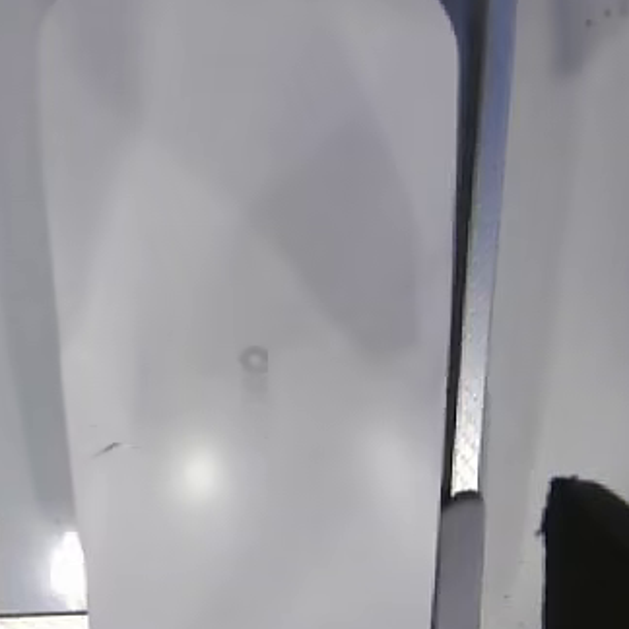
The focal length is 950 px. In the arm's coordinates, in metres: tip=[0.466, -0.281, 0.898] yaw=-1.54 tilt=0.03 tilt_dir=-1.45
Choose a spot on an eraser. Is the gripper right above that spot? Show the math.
Eraser: pixel (253, 319)
Where the gripper would land: (250, 399)
Error right in the image ~ 0.000 m
Error up in the image ~ 0.013 m
Image right, in the arm's axes = (cos(yaw), sin(yaw)) = (cos(-1.54), sin(-1.54)) = (0.031, -1.000)
Image up, in the arm's axes = (-sin(yaw), cos(yaw)) = (1.000, 0.031)
Move = error right * image right + error up * image up = 0.000 * (0.031, -1.000) + 0.013 * (1.000, 0.031) = (0.013, 0.000) m
Goal = tip + move = (0.466, -0.281) + (0.013, 0.000) = (0.479, -0.281) m
Length of the move = sqrt(0.013**2 + 0.000**2) = 0.013 m
Lined up (within 0.02 m)? 0.013 < 0.02, so yes
